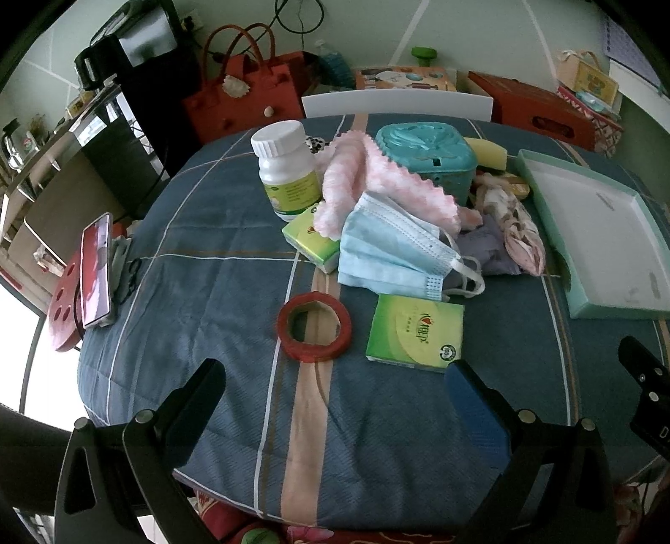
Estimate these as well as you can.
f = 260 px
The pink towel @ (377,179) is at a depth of 22.7 cm.
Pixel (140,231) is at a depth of 34.9 cm.
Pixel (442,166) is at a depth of 20.5 cm.
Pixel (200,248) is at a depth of 29.0 cm.
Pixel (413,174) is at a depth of 21.1 cm.
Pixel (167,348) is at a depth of 22.0 cm.
